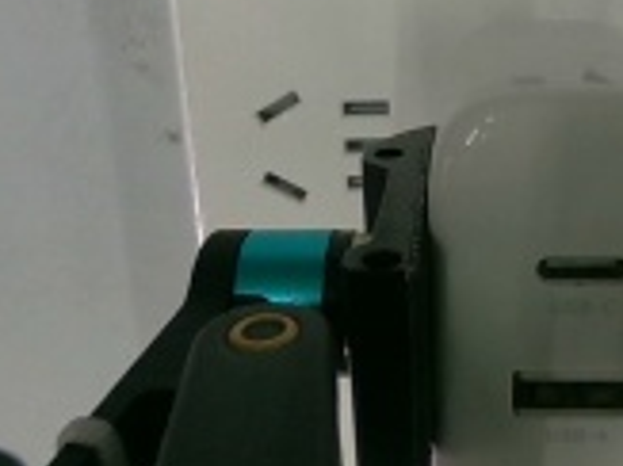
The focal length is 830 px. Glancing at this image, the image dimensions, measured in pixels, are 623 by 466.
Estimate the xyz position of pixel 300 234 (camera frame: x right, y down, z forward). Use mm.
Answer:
(-1, 0, 94)

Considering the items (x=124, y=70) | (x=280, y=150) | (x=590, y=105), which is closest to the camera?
(x=590, y=105)

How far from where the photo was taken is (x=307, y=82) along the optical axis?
0.135m

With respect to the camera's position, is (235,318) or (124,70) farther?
(124,70)

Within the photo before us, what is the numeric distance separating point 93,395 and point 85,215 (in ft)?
0.137

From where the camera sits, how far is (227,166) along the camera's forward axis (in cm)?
14.2

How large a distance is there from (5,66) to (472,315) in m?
0.122

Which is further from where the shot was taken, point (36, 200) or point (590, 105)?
point (36, 200)

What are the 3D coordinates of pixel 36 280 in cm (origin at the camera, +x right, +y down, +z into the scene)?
(-5.6, 0.9, 18.9)

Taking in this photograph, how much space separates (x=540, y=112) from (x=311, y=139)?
6.6 centimetres

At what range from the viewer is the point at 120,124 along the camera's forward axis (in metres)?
0.173

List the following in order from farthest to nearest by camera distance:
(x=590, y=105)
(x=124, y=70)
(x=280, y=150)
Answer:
(x=124, y=70) > (x=280, y=150) > (x=590, y=105)

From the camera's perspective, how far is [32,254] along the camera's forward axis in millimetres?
186

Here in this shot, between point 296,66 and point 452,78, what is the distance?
2.5cm

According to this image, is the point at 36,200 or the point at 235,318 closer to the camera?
the point at 235,318

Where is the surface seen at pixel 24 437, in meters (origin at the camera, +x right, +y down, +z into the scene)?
(-0.062, 0.045, 0.204)

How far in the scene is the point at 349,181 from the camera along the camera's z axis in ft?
0.459

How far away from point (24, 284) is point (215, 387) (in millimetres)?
132

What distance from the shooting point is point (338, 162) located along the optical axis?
5.46 inches

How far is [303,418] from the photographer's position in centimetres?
6.4

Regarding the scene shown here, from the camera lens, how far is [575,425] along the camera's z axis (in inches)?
3.40

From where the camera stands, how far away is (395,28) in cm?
12.9

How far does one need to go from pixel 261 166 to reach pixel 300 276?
5.5 cm
